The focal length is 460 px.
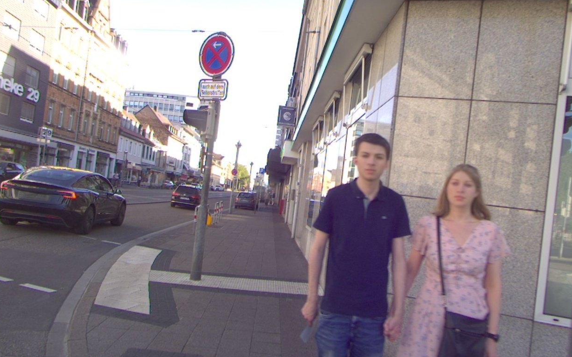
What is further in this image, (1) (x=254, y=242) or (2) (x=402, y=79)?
(1) (x=254, y=242)

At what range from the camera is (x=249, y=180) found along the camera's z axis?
47.4m

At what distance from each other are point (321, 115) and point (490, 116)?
6539mm

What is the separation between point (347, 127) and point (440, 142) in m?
2.91

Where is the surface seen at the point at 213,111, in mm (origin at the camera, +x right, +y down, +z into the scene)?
(-1059, -953, 6869)

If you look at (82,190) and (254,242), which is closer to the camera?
(82,190)

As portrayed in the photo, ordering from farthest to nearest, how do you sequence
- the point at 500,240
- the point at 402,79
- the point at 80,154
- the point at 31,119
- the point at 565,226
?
the point at 80,154 → the point at 31,119 → the point at 402,79 → the point at 565,226 → the point at 500,240

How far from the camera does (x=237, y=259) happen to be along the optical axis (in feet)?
32.6

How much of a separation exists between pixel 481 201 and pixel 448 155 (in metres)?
1.76

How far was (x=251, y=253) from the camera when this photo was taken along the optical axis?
442 inches

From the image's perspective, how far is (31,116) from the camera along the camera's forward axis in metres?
43.0

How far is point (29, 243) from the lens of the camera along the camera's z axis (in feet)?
30.0

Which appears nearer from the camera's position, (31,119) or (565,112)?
(565,112)

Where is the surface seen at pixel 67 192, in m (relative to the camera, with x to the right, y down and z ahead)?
(-4.60, 0.29, 10.02)

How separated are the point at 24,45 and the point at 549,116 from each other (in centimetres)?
4495

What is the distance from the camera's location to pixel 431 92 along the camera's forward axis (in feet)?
13.2

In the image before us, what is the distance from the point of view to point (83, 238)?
10672mm

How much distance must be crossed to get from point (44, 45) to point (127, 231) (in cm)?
3689

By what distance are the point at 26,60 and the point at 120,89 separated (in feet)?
77.5

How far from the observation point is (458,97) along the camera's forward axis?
393 cm

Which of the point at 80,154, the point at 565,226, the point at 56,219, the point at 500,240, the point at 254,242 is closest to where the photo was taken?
the point at 500,240

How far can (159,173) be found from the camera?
8041cm

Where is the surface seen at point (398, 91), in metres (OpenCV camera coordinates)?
(1.03, -0.76, 4.13)
